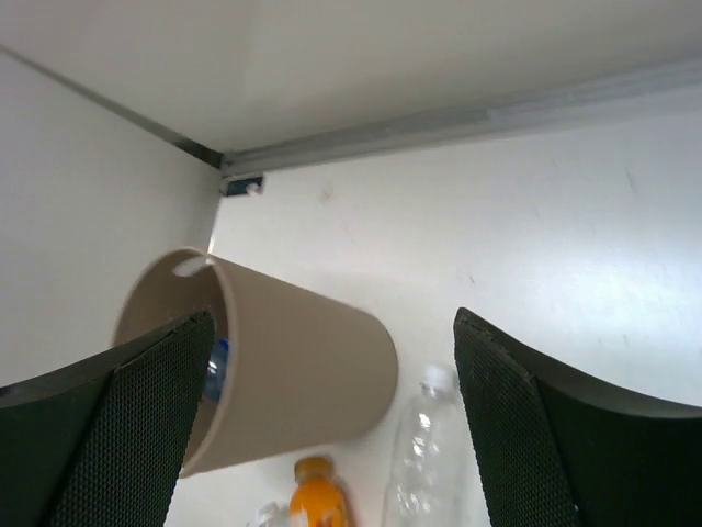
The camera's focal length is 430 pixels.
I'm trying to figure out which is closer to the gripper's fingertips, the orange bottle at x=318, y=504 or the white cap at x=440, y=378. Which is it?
white cap
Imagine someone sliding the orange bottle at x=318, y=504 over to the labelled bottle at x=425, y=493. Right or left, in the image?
right
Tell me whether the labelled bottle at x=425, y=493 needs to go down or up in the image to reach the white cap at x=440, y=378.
up
